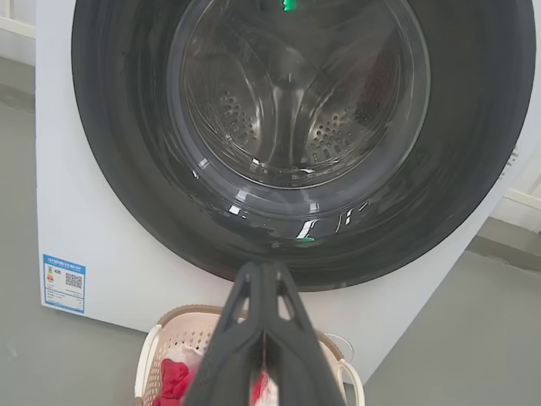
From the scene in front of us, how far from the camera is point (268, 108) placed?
0.500 metres

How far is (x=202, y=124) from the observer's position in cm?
50.8

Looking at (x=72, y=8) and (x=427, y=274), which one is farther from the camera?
(x=427, y=274)

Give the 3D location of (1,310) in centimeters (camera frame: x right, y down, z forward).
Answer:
(-47.0, 18.7, 62.4)

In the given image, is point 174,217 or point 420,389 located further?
point 420,389

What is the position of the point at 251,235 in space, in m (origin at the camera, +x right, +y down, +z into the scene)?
(-0.025, 0.045, 0.514)

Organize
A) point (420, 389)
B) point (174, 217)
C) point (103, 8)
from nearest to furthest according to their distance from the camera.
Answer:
point (103, 8) < point (174, 217) < point (420, 389)

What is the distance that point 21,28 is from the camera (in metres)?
1.292

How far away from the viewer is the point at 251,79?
0.486 metres

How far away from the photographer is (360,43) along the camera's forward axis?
1.447ft

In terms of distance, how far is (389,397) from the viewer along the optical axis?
71.5 centimetres

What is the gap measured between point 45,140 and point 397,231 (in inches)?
18.58

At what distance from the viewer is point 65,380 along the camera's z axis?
55.1 cm

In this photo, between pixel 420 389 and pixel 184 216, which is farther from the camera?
pixel 420 389

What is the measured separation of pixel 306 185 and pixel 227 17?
0.756 feet

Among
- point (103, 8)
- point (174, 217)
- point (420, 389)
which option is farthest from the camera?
point (420, 389)

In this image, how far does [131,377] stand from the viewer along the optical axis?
587mm

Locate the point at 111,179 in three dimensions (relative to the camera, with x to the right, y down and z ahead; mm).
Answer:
(-201, -29, 478)

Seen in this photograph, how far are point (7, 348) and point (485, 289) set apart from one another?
4.342 ft

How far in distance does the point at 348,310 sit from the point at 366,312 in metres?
0.030

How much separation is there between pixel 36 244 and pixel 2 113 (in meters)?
0.716

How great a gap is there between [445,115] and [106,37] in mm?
376

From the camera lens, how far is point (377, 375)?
75.5 cm
